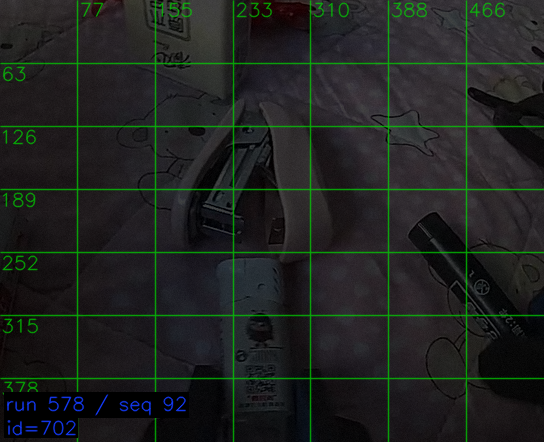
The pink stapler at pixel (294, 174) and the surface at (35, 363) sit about 0.097 meters from each other.
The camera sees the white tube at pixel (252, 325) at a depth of 0.124 meters.
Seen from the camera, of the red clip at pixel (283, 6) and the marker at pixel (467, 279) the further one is the red clip.
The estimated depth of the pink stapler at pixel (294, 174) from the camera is 0.140 meters.
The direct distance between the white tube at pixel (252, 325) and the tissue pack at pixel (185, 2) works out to 0.118 meters.
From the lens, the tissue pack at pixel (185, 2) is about 0.157 meters away.
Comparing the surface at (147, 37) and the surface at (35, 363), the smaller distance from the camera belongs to the surface at (35, 363).
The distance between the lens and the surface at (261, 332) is 0.123 meters.
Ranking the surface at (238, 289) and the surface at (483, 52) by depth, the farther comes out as the surface at (483, 52).
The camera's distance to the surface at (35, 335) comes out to 0.123 meters.
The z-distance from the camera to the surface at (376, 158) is 0.180 meters.
